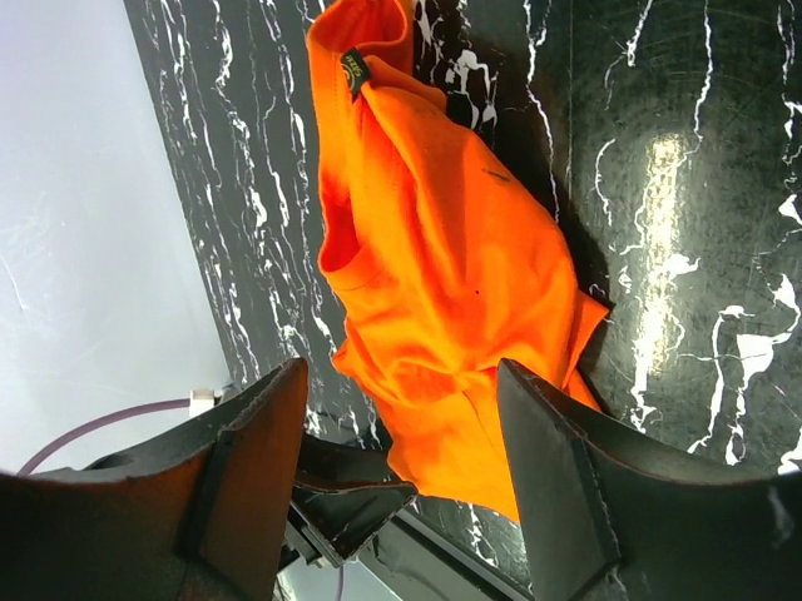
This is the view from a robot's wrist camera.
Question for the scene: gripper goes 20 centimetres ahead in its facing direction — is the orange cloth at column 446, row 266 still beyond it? Nope
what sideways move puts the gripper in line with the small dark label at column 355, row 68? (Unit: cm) Left 2.1 centimetres
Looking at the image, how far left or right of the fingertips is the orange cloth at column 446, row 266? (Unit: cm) Right 2.3 centimetres
